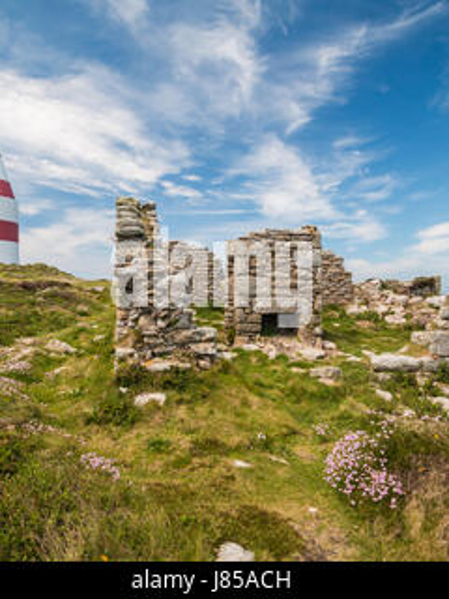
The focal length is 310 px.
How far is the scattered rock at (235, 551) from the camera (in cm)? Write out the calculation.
Endpoints: (216, 553), (254, 553)
Physical size ≈ 34.4 cm
Size in the image = 254 − 216 = 38 px
Distance = focal length × physical size ÷ size in the image = 310 × 34.4 ÷ 38 = 280.6 cm
